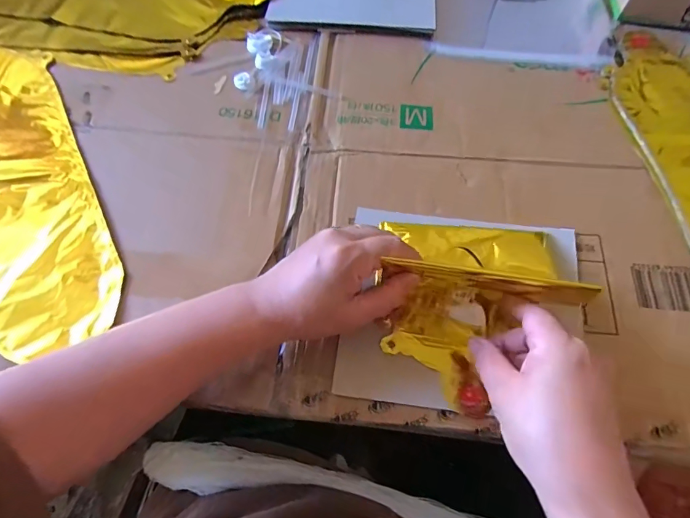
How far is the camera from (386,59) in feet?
1.557

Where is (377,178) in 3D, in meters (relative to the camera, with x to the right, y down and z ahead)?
(0.031, -0.077, 0.400)

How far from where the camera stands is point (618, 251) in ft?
1.194

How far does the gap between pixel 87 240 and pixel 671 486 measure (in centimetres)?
79.9

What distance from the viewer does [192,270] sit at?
0.359 m

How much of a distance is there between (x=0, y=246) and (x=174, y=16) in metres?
0.329

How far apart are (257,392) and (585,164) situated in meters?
0.362

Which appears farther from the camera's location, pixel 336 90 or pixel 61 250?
pixel 336 90

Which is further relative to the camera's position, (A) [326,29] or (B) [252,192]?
(A) [326,29]

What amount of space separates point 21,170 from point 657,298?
57.8 centimetres

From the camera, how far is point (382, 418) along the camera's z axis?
12.30 inches

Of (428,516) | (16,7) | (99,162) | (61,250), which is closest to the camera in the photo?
(61,250)

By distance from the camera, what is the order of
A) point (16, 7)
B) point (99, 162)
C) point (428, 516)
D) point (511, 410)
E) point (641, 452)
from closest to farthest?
point (511, 410)
point (641, 452)
point (99, 162)
point (428, 516)
point (16, 7)

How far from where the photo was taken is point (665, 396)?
318 mm

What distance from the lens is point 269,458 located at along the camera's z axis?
437 millimetres

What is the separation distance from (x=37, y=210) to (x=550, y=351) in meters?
0.435

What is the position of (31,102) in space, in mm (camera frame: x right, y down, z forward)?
(-330, -164, 439)

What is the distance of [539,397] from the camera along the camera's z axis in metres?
0.236

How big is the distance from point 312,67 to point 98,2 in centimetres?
29.6

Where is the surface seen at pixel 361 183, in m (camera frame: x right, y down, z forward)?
(0.015, -0.071, 0.396)

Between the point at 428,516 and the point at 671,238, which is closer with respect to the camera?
the point at 671,238

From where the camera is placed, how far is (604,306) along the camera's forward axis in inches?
13.53

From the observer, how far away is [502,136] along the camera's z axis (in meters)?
0.413
